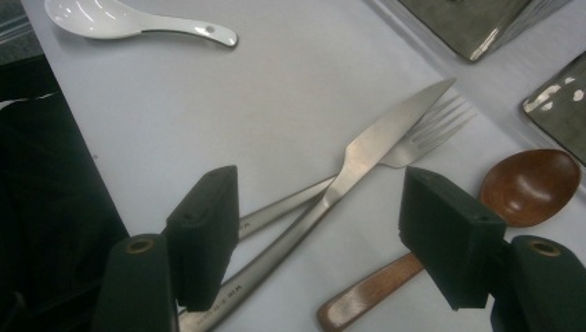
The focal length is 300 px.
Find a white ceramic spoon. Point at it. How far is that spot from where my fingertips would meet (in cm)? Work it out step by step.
Where the fingertips would meet: pixel (316, 189), depth ≈ 11.2 cm
White ceramic spoon: pixel (94, 18), depth ≈ 22.0 cm
Ahead = object depth - fingertip depth = 22.0 - 11.2 = 10.8 cm
Right of the fingertips ≈ -15.5 cm
Down from the fingertips ≈ -11.8 cm
Straight-line distance = √(ahead² + right² + down²) = √(10.8² + (-15.5)² + (-11.8)²) = 22.3 cm
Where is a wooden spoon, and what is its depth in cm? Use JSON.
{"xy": [530, 184], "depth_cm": 17.9}
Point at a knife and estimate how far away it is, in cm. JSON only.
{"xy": [369, 147], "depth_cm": 19.0}
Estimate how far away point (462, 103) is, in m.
0.218
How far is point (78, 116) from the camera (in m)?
0.203
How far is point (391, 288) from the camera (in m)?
0.164
